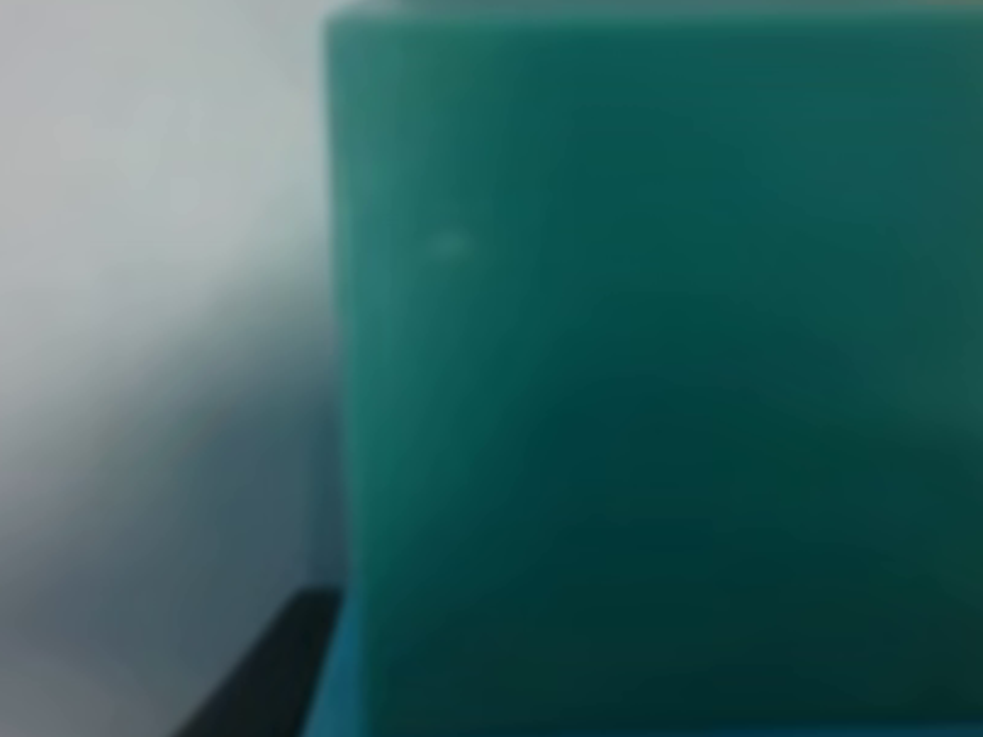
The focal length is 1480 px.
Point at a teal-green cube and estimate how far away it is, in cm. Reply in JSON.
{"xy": [716, 283], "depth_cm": 7.9}
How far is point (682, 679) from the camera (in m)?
0.08
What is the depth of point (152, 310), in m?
0.12
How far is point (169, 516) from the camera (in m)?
0.12
